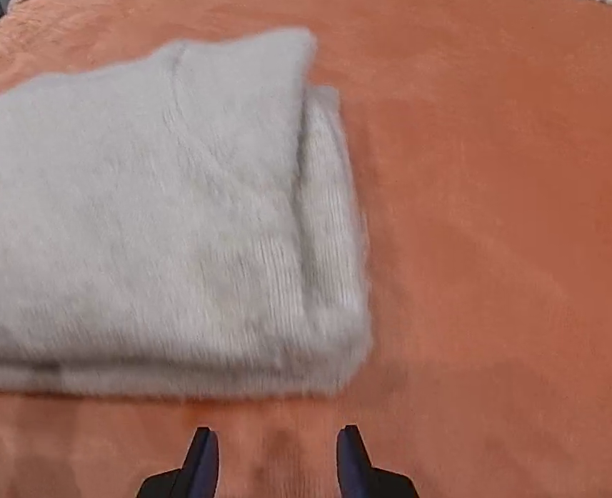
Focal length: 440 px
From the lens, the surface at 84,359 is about 6.0 in away.
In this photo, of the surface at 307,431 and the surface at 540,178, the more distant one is the surface at 540,178.
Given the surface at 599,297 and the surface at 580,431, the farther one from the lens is the surface at 599,297.
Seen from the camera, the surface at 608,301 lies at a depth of 7.8 in.
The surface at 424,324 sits 7.5 in from the camera.
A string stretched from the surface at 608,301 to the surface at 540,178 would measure 3.9 in.
